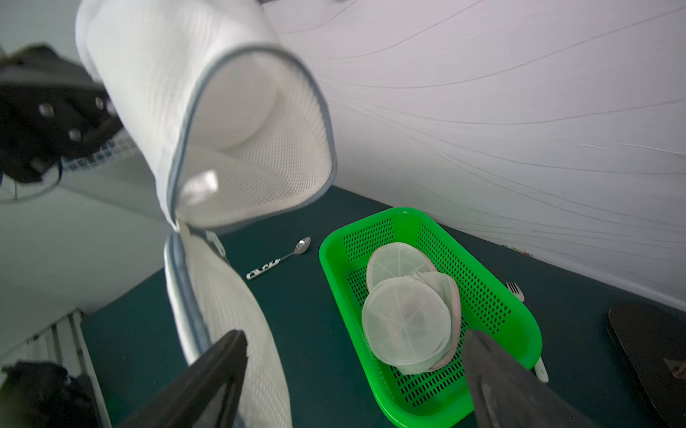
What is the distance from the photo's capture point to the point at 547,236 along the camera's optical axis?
1.793ft

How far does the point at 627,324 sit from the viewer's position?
43.4 cm

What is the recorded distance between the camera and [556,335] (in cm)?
44.4

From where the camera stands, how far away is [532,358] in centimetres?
33.7

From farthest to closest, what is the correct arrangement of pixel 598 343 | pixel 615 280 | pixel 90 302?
pixel 90 302, pixel 615 280, pixel 598 343

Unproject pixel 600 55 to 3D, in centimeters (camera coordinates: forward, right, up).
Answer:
(36.5, 37.8, 21.8)

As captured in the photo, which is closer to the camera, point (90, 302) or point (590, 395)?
point (590, 395)

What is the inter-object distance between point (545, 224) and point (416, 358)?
40.4cm

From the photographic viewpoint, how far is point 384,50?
55.6cm

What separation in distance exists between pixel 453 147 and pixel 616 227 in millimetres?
332

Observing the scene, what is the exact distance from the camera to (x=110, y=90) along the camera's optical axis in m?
0.15

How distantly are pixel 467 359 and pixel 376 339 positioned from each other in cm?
36.9

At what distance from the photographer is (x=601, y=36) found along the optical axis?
1.170 ft

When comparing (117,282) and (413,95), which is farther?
(117,282)

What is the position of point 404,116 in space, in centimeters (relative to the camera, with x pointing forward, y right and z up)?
(61.6, 13.4, 21.8)

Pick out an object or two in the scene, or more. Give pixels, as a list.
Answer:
- fork (515,291)

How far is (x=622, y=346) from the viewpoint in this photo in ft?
1.34

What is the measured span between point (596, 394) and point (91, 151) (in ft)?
2.29
